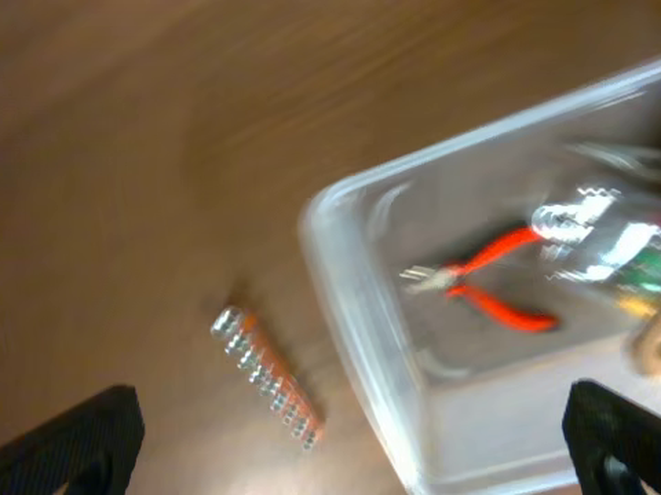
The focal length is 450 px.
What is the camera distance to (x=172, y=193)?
0.326 metres

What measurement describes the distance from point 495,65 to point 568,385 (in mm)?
229

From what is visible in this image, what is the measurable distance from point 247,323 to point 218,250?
0.057 metres

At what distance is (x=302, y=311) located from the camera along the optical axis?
0.331 meters

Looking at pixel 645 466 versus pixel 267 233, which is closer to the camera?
pixel 645 466

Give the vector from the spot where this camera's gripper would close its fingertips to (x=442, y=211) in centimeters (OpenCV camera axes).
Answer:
(7.2, -5.9, 20.4)

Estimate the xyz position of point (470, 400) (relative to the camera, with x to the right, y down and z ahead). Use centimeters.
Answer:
(10.4, 11.4, 32.6)

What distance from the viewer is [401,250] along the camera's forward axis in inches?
12.18

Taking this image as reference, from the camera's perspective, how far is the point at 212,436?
36.5 centimetres

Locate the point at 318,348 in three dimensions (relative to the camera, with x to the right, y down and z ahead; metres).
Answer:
(-0.008, 0.075, 0.335)

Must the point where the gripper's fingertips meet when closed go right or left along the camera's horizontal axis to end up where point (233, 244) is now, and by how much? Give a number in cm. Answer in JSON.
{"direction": "left", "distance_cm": 7.4}

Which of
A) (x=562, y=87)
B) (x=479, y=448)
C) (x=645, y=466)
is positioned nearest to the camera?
(x=645, y=466)

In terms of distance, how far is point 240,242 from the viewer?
0.327m

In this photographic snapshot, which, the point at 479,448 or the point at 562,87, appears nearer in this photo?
the point at 562,87

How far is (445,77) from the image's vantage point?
11.13 inches

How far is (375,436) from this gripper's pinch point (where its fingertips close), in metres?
0.275

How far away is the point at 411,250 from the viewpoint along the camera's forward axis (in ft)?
1.011

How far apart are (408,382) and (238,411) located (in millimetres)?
136

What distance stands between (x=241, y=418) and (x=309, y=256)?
145 millimetres

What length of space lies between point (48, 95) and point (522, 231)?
34.1cm

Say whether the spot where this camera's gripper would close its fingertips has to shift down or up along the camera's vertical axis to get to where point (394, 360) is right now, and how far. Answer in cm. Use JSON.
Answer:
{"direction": "down", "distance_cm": 5.0}

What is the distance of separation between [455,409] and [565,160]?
0.635 feet

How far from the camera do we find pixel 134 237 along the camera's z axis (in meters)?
0.338

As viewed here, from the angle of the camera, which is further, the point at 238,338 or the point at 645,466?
the point at 238,338

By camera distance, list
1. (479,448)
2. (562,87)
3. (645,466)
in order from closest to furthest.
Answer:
1. (645,466)
2. (562,87)
3. (479,448)

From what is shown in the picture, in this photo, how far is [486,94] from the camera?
281 mm

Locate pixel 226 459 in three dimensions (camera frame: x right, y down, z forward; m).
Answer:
(-0.084, 0.173, 0.368)
